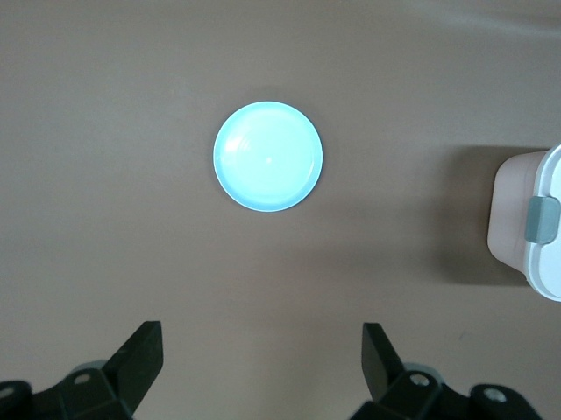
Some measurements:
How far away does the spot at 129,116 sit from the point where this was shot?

57.9 cm

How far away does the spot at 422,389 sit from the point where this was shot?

10.1 cm

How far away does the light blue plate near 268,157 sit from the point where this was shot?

58.6 cm

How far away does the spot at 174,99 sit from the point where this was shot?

57.7 cm

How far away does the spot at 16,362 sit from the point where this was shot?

63.1 cm

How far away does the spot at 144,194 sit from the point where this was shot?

59.7 cm

